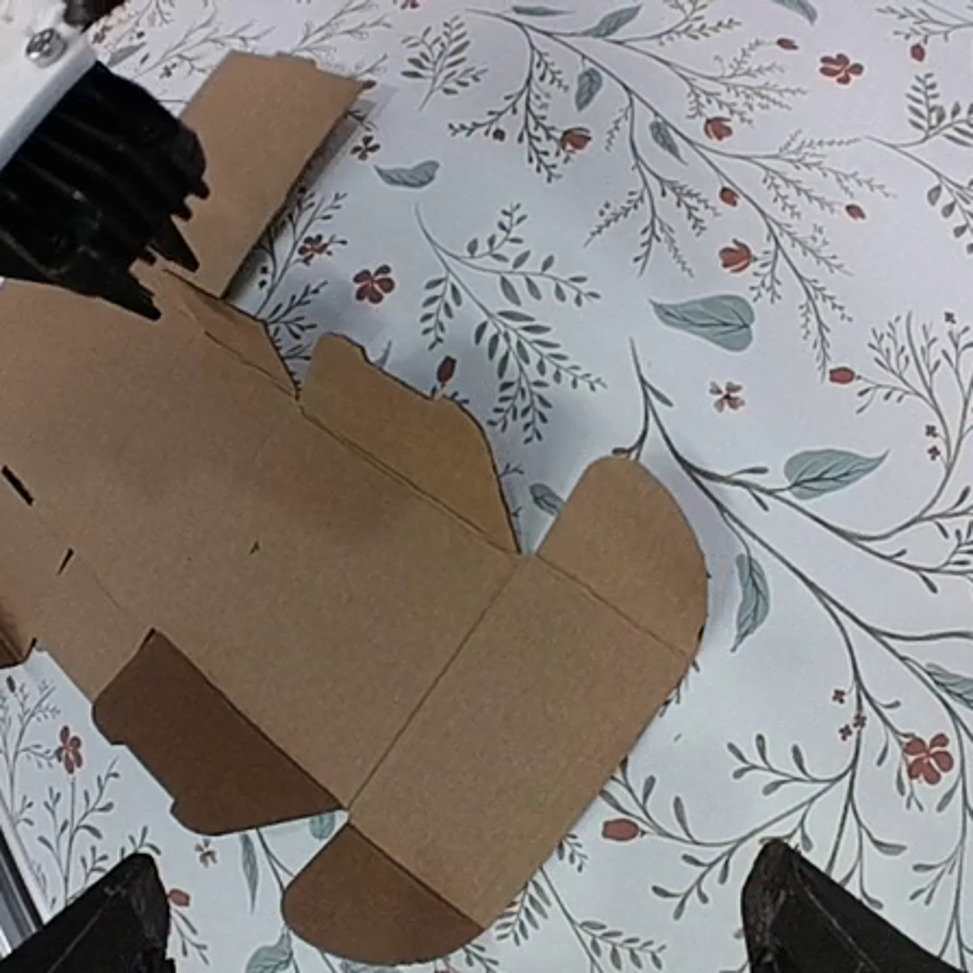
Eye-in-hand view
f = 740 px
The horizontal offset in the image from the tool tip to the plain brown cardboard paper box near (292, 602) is 0.053 metres left.
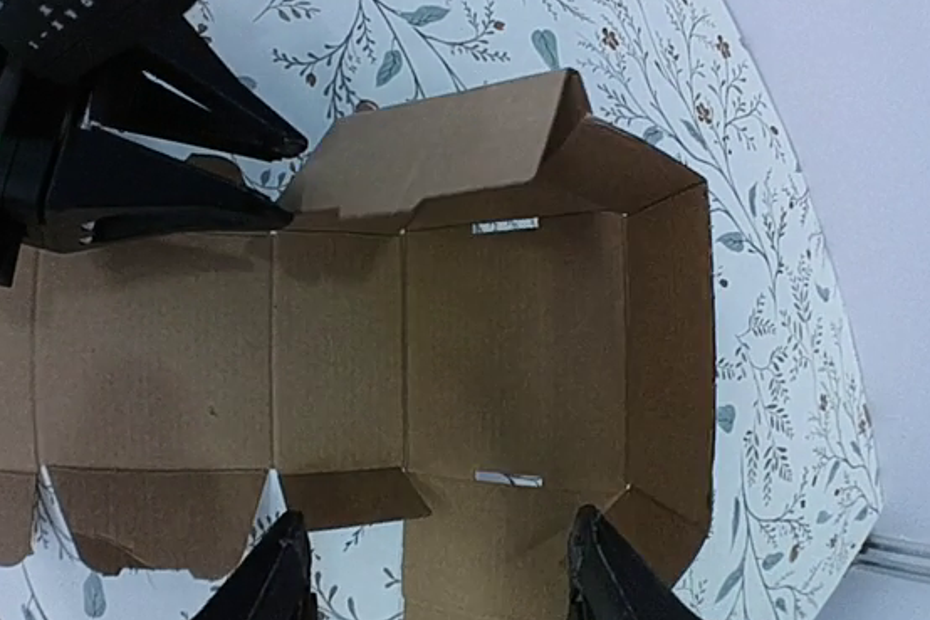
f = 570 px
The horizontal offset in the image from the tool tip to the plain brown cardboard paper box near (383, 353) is 0.022 metres left.
